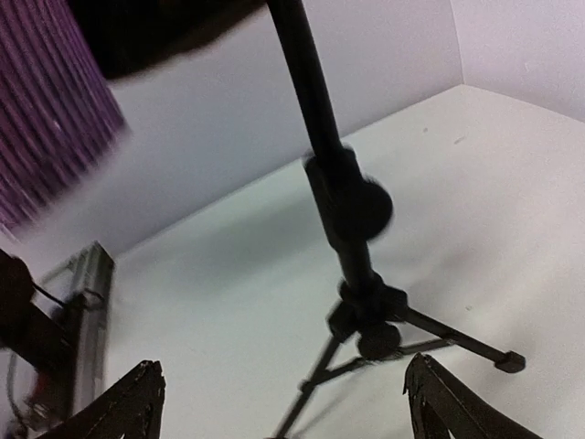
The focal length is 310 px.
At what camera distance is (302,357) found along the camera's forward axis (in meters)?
0.221

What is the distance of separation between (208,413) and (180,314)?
4.58 inches

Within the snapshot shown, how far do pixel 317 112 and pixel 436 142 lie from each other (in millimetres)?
345

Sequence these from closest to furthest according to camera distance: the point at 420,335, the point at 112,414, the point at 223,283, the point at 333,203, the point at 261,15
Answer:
the point at 112,414
the point at 333,203
the point at 420,335
the point at 223,283
the point at 261,15

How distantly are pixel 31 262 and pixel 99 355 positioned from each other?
27.4 cm

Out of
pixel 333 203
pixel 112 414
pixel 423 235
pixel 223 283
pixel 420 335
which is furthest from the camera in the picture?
pixel 223 283

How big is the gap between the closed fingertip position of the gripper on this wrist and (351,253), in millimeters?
56

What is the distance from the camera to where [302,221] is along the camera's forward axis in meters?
0.346

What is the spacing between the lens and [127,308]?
0.327 metres

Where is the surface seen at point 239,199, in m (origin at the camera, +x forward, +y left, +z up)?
(0.429, 0.065, 0.028)

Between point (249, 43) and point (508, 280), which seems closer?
point (508, 280)

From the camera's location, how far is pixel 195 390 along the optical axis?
22.2 centimetres

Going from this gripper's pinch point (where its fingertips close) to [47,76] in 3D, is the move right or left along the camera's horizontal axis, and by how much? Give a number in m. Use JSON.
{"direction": "left", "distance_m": 0.070}

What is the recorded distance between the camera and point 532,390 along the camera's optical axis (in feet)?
0.446

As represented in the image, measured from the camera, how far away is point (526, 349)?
0.158 meters

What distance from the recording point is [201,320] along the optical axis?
28.1 cm

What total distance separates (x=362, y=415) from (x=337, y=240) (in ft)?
0.434

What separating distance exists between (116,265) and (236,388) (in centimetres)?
29.1

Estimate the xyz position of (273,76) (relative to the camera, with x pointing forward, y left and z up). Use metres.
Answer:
(0.416, 0.018, 0.205)

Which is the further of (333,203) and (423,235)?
(423,235)

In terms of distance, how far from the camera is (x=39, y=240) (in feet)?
1.313

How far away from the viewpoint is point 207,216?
16.65 inches

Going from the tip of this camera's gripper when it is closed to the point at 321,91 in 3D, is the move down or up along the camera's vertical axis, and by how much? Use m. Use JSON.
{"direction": "up", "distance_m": 0.095}

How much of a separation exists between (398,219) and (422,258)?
0.189ft

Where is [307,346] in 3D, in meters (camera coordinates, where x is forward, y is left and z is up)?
(0.227, -0.016, -0.096)

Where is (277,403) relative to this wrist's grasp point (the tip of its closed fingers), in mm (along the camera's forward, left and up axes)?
(103, 6, -78)

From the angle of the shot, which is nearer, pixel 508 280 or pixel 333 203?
pixel 333 203
